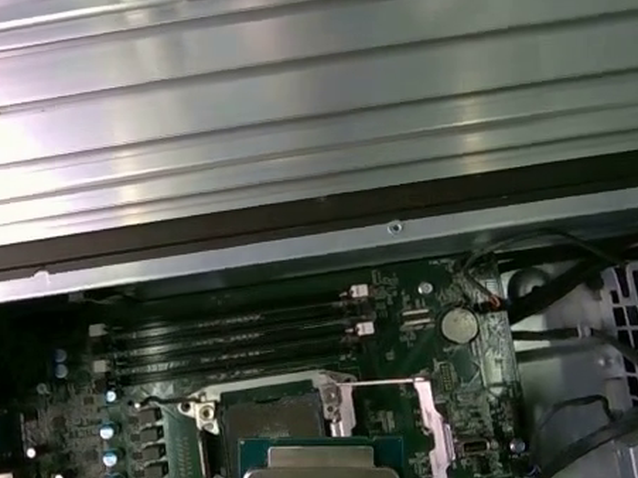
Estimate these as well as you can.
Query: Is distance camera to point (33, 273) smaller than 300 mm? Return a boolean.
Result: True
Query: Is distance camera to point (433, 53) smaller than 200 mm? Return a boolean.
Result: False
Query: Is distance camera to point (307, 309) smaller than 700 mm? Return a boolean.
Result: True
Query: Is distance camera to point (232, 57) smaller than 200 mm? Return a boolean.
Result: False
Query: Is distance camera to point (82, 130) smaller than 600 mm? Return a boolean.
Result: True
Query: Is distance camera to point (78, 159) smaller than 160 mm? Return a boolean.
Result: False
